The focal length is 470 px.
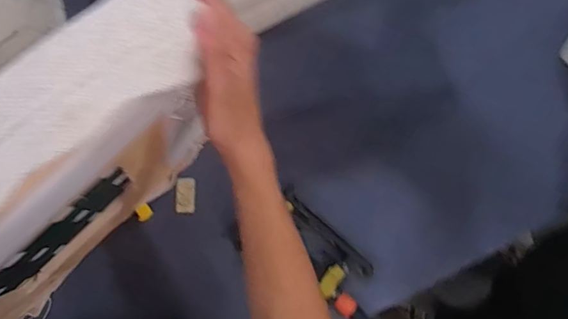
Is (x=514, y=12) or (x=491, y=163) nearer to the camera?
(x=491, y=163)

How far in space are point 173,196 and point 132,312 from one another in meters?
0.205

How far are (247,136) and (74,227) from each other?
37.8 centimetres

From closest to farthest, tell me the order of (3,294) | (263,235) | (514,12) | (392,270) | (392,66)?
(263,235) < (3,294) < (392,270) < (392,66) < (514,12)

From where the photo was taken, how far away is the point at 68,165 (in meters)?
0.310

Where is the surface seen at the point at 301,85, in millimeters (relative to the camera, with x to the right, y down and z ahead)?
(30, -137, 894)

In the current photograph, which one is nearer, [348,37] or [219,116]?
[219,116]

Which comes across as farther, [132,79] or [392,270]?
[392,270]

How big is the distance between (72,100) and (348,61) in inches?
27.15

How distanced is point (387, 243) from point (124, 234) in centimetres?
43.7

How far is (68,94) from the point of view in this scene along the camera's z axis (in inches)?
11.75

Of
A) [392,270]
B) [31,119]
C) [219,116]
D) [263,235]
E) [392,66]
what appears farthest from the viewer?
[392,66]

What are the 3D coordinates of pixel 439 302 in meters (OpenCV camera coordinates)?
(0.452, 0.421, 1.455)

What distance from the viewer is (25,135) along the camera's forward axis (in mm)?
292

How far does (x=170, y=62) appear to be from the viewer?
0.321m

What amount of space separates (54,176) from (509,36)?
3.179ft

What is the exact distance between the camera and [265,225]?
15.66 inches

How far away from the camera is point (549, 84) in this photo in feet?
3.218

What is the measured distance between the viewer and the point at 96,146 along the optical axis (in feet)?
1.056

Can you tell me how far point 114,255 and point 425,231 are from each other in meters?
0.517

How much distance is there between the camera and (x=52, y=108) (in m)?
0.297

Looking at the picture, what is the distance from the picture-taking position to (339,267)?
2.506 feet

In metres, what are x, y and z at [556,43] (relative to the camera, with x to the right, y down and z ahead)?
(0.512, -0.220, 0.972)
